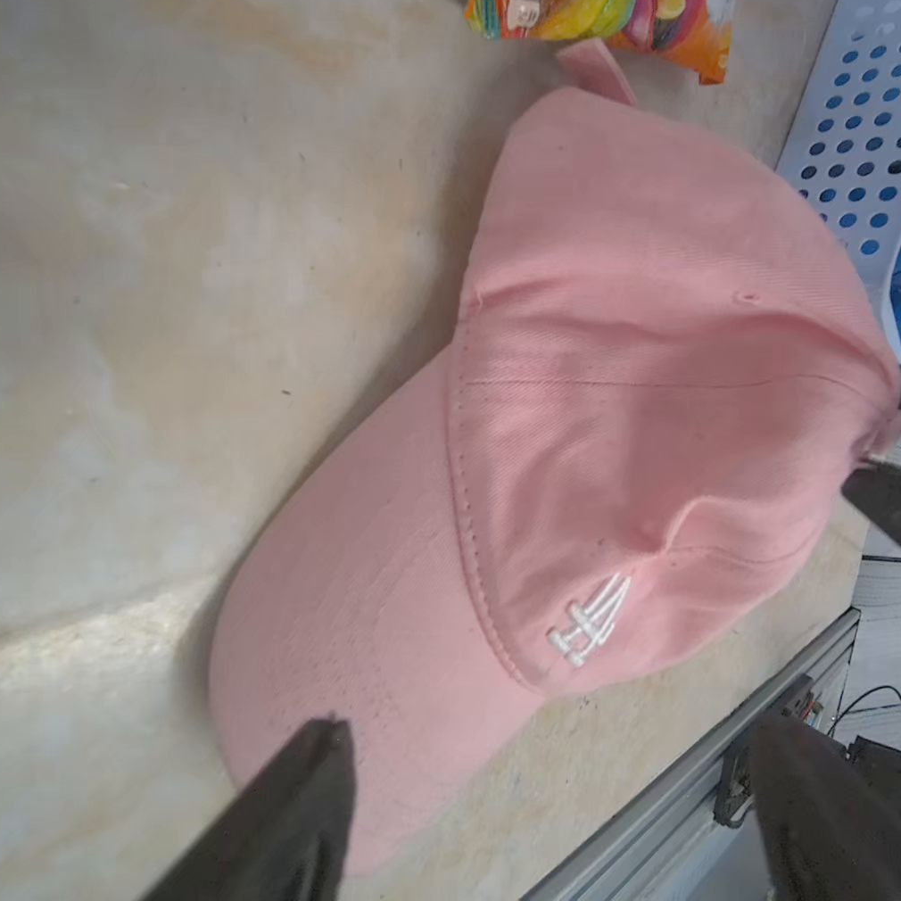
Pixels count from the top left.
[request] Along the direction of approach, how far does the brim lie ahead of the tips in cm?
[reply] around 6.0 cm
[request] what sideways move puts the gripper in line with the cap in cm?
[reply] right: 1.6 cm
[request] The brim: left or right of the hand?
[reply] left
[request] if the hand moves 4 cm straight ahead, does it still fall short of the cap
[reply] yes
